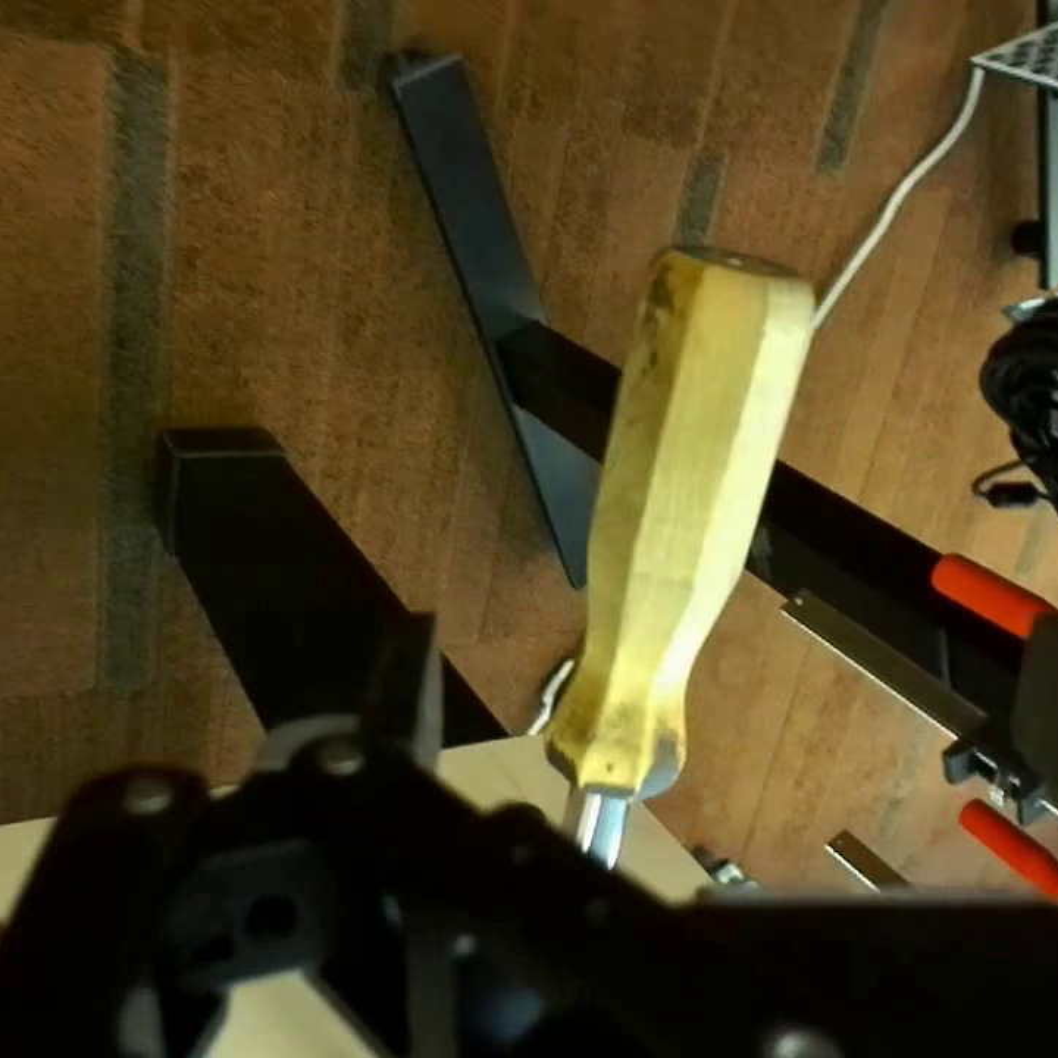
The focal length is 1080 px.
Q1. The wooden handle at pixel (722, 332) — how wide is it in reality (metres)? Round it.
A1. 0.03 metres, roughly.

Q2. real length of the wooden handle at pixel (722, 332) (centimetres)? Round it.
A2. Best guess, 12 centimetres.

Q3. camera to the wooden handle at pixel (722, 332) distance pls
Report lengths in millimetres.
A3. Approximately 204 millimetres.

